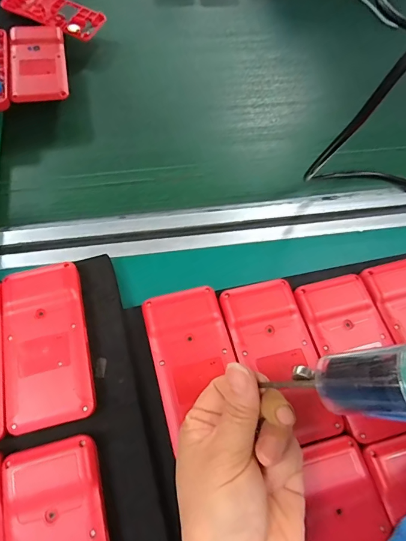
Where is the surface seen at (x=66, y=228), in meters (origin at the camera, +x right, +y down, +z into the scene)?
(-0.135, -0.042, 0.352)

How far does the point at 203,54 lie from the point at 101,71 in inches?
5.80

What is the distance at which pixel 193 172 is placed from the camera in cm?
39.2

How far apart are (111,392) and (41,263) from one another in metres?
0.134

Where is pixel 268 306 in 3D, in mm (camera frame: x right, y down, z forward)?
(52, 28, 312)

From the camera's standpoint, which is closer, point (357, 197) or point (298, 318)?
point (298, 318)

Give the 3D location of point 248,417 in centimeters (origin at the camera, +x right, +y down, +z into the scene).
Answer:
(2.3, 7.8, 21.2)

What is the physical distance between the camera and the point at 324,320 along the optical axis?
0.317m

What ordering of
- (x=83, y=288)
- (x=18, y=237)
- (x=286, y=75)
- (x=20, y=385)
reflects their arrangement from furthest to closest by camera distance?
(x=286, y=75) > (x=18, y=237) > (x=83, y=288) > (x=20, y=385)

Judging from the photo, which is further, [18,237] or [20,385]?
[18,237]

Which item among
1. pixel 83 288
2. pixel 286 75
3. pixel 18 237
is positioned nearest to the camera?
pixel 83 288

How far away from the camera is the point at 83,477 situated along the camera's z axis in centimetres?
24.9

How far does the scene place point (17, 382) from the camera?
0.268 metres

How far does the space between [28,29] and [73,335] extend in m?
0.376

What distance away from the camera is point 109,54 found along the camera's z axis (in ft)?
1.490

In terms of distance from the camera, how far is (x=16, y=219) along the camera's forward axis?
351 mm

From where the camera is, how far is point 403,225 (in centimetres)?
39.8

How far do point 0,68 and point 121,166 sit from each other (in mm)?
176

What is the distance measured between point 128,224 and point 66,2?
33.6 centimetres

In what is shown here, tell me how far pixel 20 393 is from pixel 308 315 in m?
0.230

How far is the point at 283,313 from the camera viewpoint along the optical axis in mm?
313

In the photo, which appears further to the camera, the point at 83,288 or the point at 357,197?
the point at 357,197

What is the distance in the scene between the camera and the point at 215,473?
0.207m
